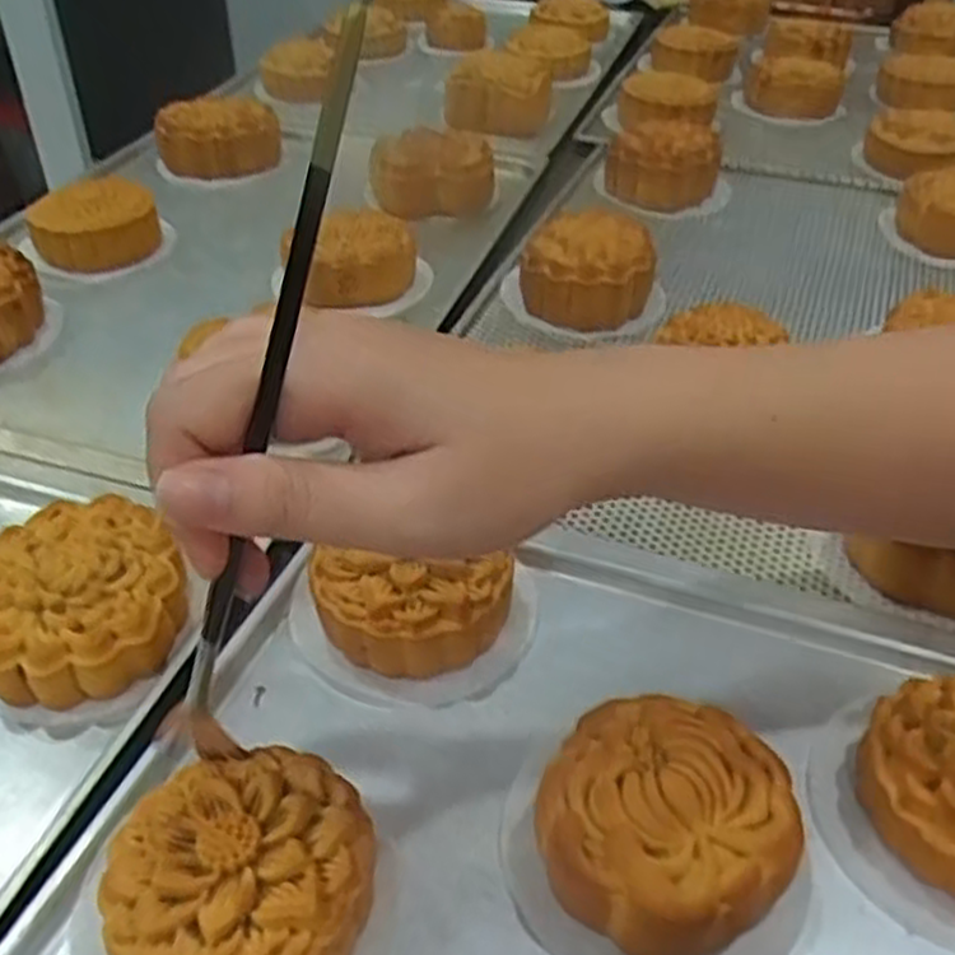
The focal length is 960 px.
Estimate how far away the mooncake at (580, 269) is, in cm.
55.8
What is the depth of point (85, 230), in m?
0.582
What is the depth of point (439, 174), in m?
0.657
